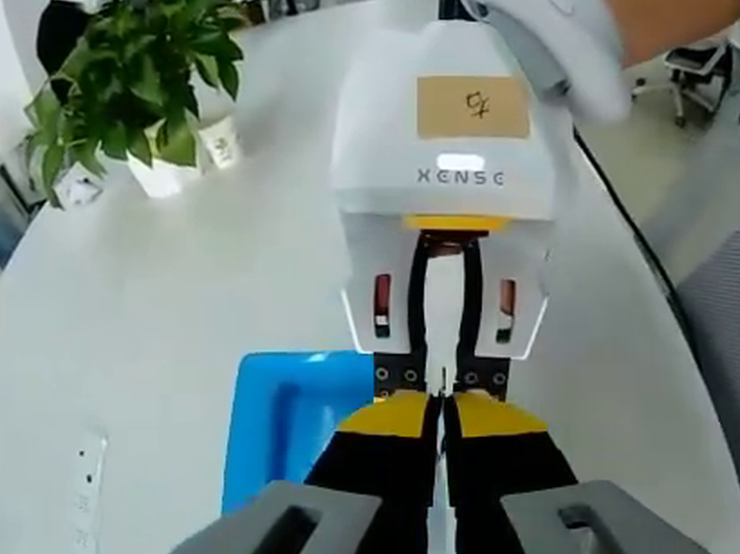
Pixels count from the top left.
Question: Is the surface at 170,228 nearer to the camera than the surface at 473,343, or the other way round?
Answer: The surface at 473,343.

Question: Is the surface at 481,248 nearer to the camera than the surface at 170,65, or the other way round?
Answer: The surface at 481,248.

Question: Is the surface at 643,186 nearer to the camera than the surface at 553,291, or the other way round?
Answer: The surface at 553,291.

Question: How far does the surface at 643,186 sit from the surface at 170,228? Answer in centimeters.
Answer: Approx. 170.3 centimeters.

Question: I'd like the distance from the camera to the surface at 580,277. Answer in centimeters.
Answer: Approx. 31.8 centimeters.

Question: Report the point-to-point distance between the surface at 170,65 and the surface at 580,277. Answer in centimeters.
Answer: Approx. 54.3 centimeters.

Question: Estimate, in the real 3D scene, the distance from the surface at 481,248 to the surface at 553,291. Answer in centimeters.
Answer: Approx. 21.4 centimeters.

